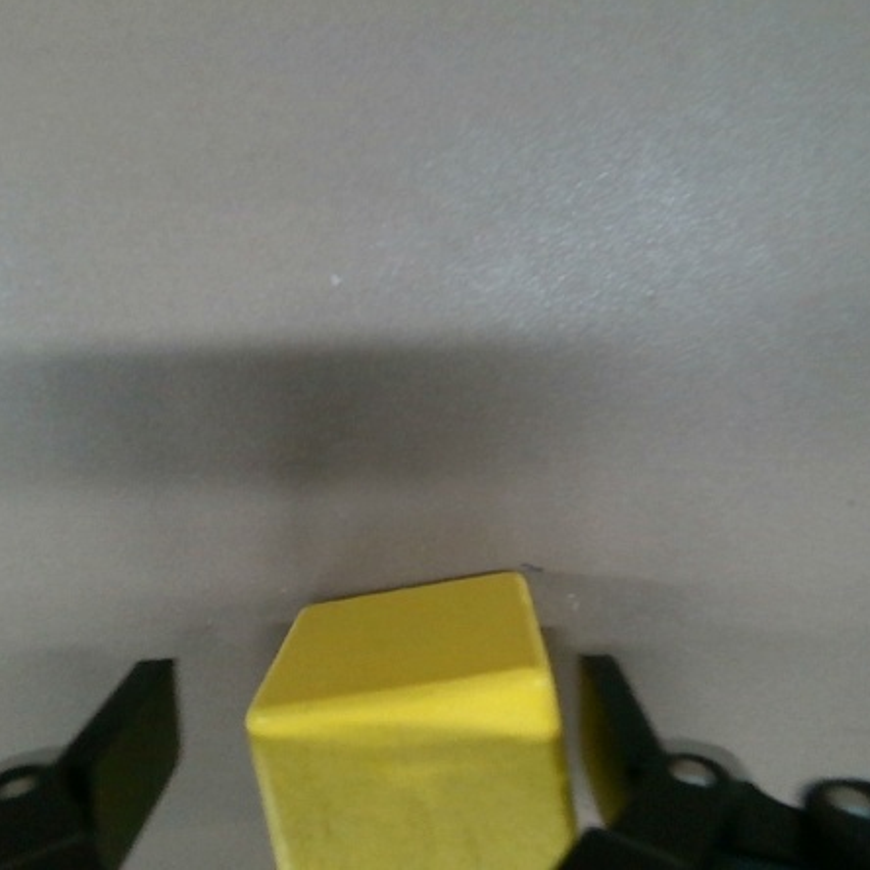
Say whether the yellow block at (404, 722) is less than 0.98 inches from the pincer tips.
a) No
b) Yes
a)
